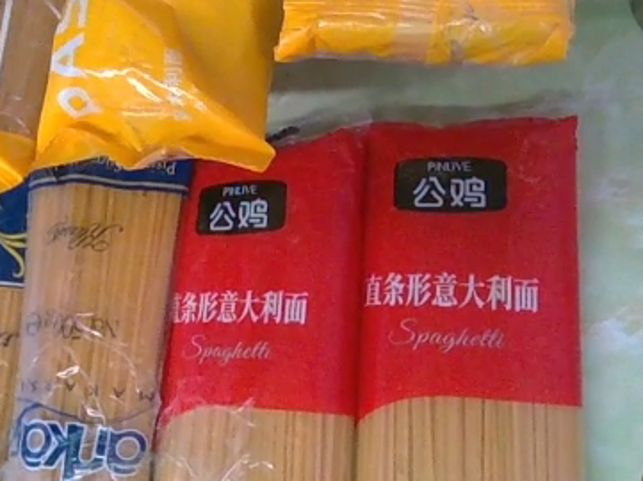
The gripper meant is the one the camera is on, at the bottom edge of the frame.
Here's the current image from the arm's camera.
Say whether the yellow spaghetti pack near column 170, row 18 is less than 11 inches from the pincer tips. Return a boolean.
Answer:
true
Left or right of the gripper: the red pack near column 471, row 300? Reply in plain English.
Answer:
Horizontally, the red pack near column 471, row 300 is offset from the gripper to the right.
What's the approach distance from the fingertips to the red pack near column 471, row 300? Measure in inches. Reply in plain English.
Answer:
The axial distance from the jaws to the red pack near column 471, row 300 is 5.2 inches.
